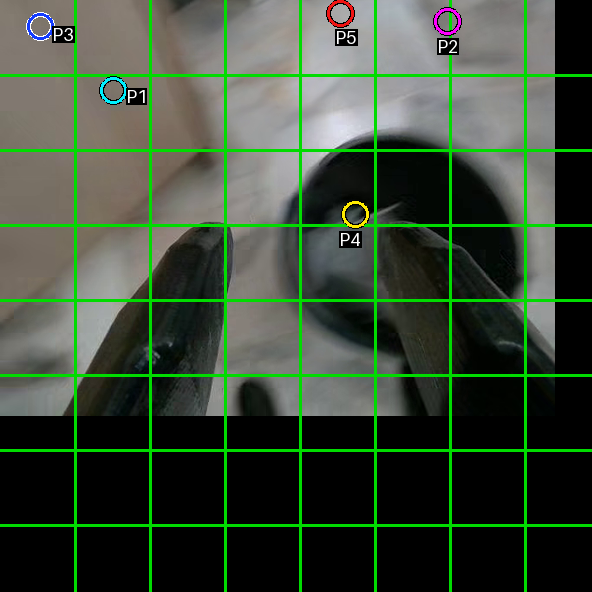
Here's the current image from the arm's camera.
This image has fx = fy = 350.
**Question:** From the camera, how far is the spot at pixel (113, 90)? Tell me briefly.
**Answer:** Roughly 16.0 in from the viewpoint.

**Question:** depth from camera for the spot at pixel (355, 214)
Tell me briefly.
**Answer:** Close to 24.7 in.

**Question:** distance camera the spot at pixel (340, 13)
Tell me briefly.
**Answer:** Close to 34.8 in.

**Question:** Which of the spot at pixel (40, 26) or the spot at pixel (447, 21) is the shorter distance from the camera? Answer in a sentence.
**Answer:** The closer one is the spot at pixel (40, 26).

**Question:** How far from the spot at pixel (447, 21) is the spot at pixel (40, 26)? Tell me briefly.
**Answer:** ~36.4 in

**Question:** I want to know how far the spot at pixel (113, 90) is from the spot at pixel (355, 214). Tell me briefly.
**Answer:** approx 16.6 in

